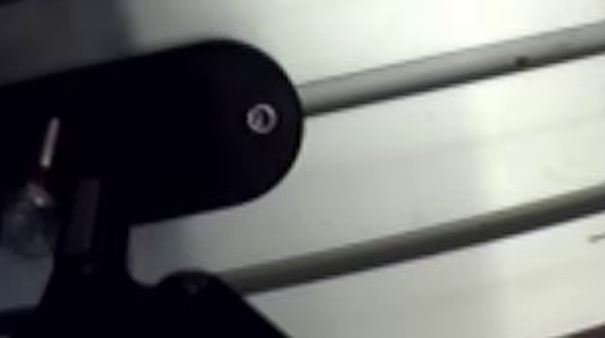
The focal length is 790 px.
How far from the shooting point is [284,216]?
0.744 ft

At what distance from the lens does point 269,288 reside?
236 mm

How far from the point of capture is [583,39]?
22.7cm

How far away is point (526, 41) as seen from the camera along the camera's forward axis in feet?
0.734

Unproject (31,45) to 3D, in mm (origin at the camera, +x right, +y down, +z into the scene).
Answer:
(-75, -34, 206)

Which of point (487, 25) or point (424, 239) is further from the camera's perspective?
point (424, 239)

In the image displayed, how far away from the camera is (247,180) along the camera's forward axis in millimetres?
211

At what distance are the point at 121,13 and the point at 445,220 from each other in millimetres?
112

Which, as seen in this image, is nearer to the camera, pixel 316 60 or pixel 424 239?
pixel 316 60

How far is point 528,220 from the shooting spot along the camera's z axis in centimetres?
23.9

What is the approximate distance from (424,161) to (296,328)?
0.064 m

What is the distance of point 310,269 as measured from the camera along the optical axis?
0.238 metres

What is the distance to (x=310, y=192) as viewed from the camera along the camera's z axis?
226 millimetres

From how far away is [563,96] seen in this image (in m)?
0.225

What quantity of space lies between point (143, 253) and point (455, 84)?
10.3cm

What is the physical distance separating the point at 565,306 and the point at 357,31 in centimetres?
11.4

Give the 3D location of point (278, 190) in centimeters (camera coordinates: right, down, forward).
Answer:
(-0.7, 0.6, 22.4)

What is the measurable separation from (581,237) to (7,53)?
18.4 centimetres

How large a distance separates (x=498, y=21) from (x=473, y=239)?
0.067 meters

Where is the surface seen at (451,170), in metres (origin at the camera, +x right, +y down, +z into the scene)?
(0.044, 0.000, 0.228)
